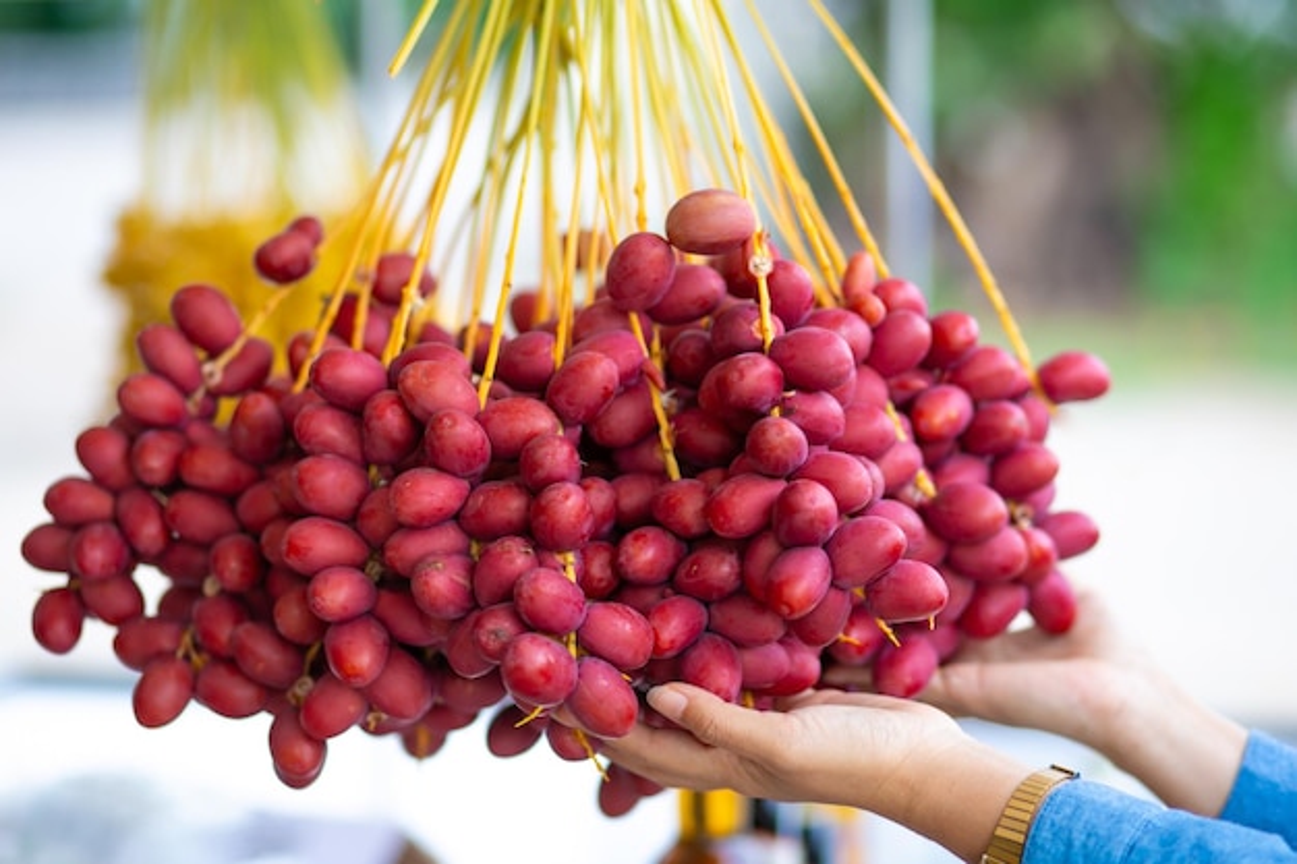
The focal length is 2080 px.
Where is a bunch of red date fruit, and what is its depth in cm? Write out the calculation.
Pixel: (562, 504)
Endpoints: (23, 545), (1051, 454)
Apparent size = √((1051 − 23)² + (545 − 454)²) = 1032 px
Physical size ≈ 46.0 cm
Depth = focal length × physical size ÷ apparent size = 2080 × 46.0 ÷ 1032 = 92.7 cm
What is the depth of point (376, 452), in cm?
92.0
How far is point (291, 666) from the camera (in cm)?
95.1
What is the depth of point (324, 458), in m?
0.917
